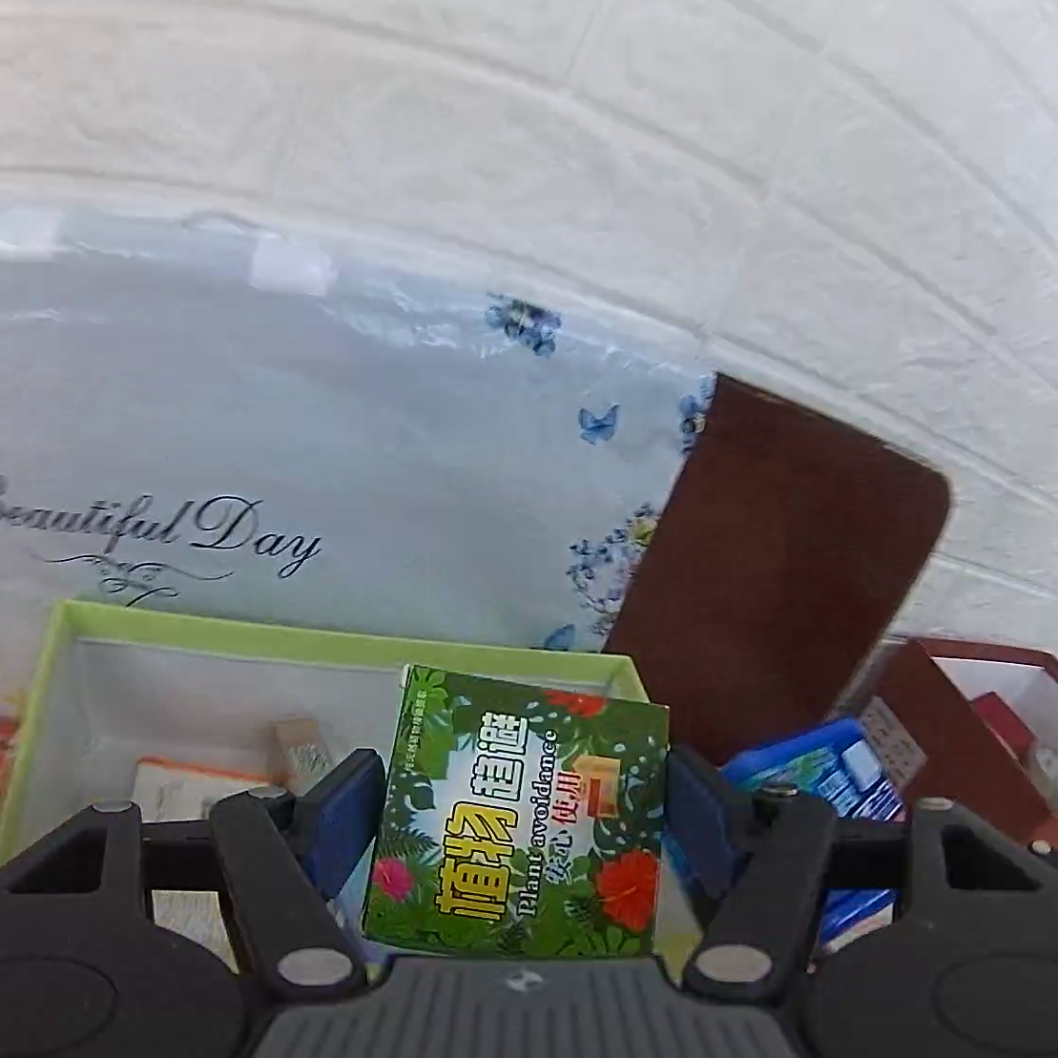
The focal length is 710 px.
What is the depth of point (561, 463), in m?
0.304
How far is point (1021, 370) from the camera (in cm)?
36.4
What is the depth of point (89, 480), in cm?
24.9
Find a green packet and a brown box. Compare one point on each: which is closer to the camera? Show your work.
Green packet: pixel (524, 800), depth ≈ 13.5 cm
Brown box: pixel (926, 736), depth ≈ 44.2 cm
Depths: 13.5 < 44.2
Closer to the camera: green packet
